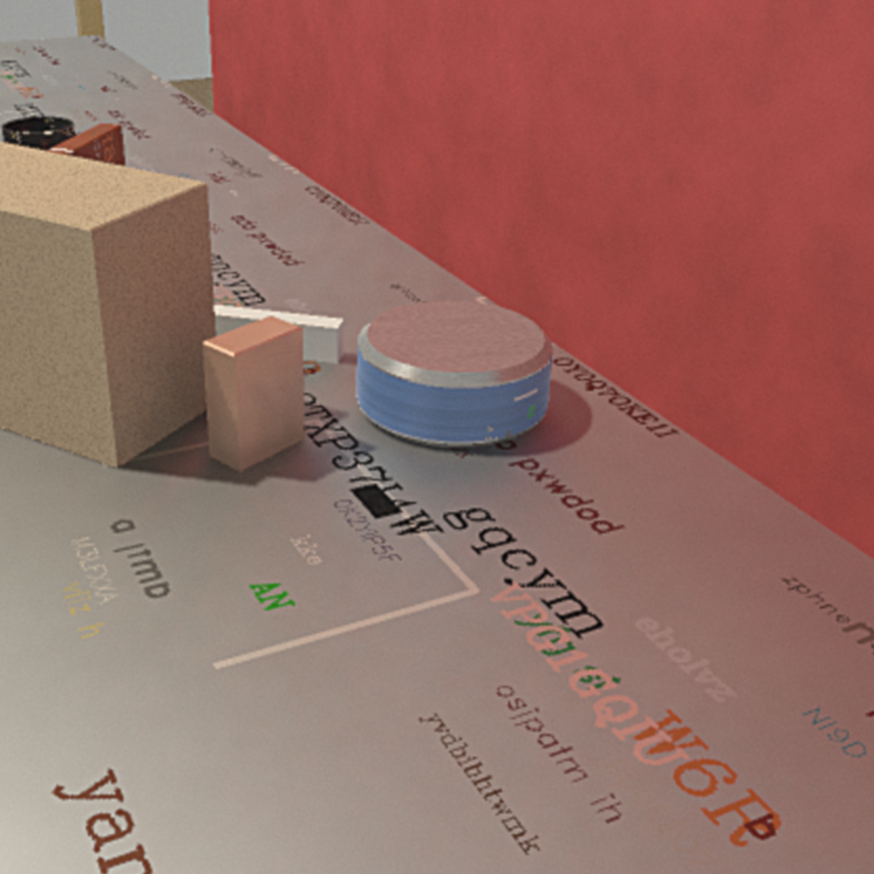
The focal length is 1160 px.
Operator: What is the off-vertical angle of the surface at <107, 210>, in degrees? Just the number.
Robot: 88
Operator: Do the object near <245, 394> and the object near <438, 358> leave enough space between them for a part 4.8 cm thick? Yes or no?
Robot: No.
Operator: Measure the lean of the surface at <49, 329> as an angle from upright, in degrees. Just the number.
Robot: 0
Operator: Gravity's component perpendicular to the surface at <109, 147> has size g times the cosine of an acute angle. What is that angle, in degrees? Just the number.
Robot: 89
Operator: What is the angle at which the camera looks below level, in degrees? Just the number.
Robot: 29
